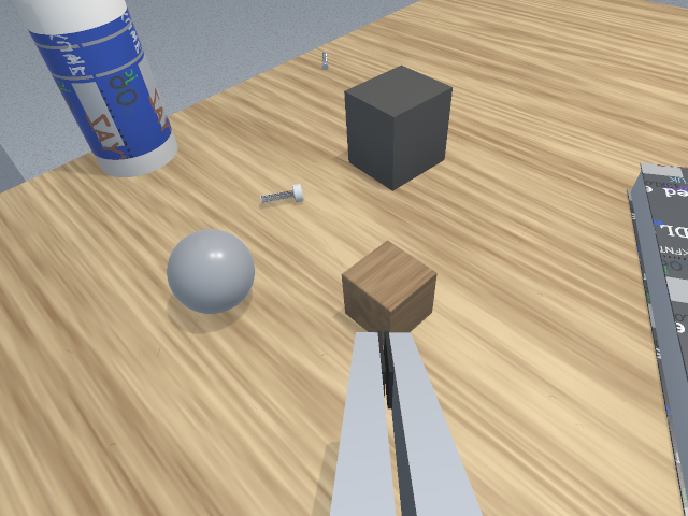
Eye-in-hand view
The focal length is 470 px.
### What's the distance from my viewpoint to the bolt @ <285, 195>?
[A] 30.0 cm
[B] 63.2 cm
A

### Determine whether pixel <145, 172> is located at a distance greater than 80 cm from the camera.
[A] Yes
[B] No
B

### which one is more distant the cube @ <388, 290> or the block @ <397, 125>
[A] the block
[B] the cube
A

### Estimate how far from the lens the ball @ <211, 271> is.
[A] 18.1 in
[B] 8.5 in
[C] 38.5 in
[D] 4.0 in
B

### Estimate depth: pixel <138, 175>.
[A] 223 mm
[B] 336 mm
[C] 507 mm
B

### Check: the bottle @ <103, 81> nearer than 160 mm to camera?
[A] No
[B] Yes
A

